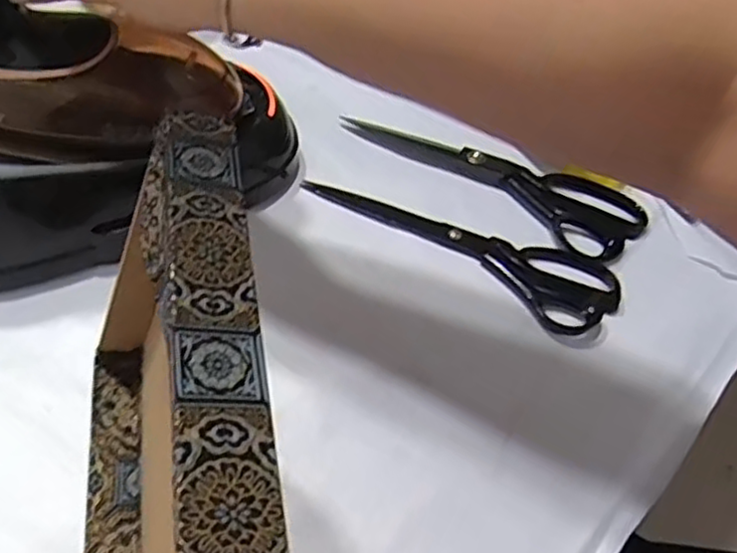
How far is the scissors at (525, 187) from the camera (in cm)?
57.2
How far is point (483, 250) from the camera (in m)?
0.54
